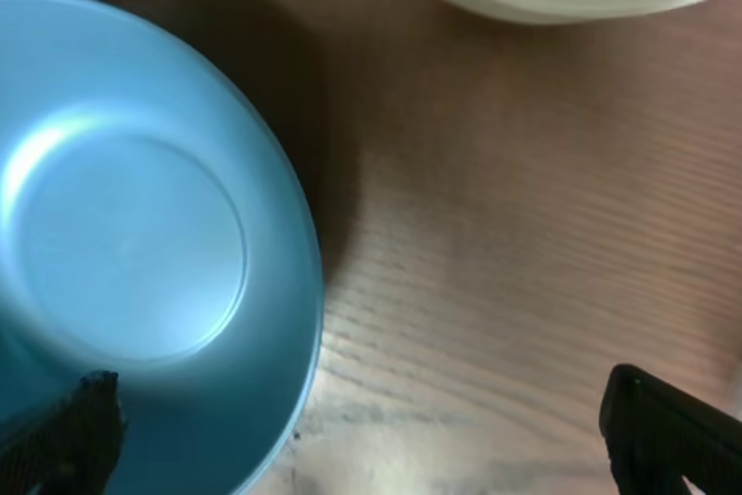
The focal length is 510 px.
gripper to the blue dish at (83, 232): go left or go right? Answer in a sentence.
Answer:
The side of the gripper that the blue dish at (83, 232) is on is the left.
Along the approach direction, how far must the gripper still advance to reach the blue dish at (83, 232) in m? Answer in a sentence.
Answer:
For the fingertips to be even with the blue dish at (83, 232), the arm must advance 0.110 metres.
